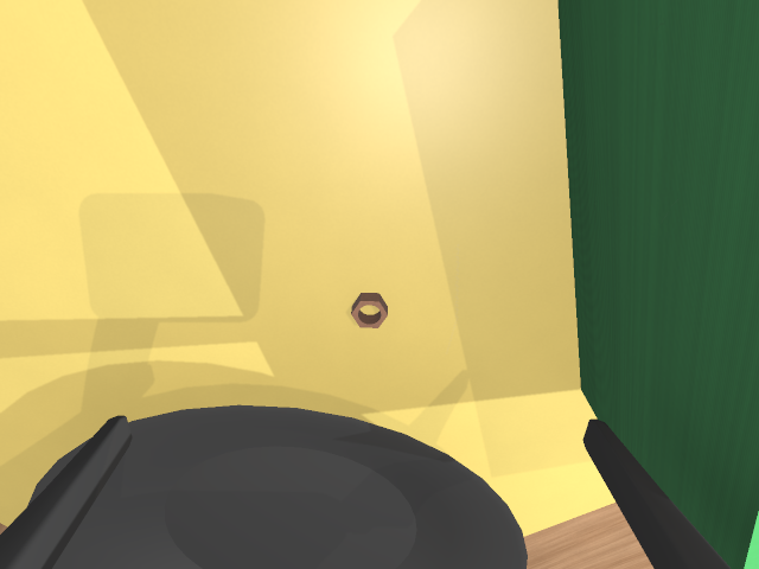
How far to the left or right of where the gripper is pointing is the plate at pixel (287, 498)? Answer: 32 millimetres left
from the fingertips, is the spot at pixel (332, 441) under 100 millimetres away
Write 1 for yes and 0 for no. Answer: 1
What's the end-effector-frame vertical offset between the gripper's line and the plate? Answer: 87 millimetres down
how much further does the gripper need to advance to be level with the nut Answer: 46 millimetres
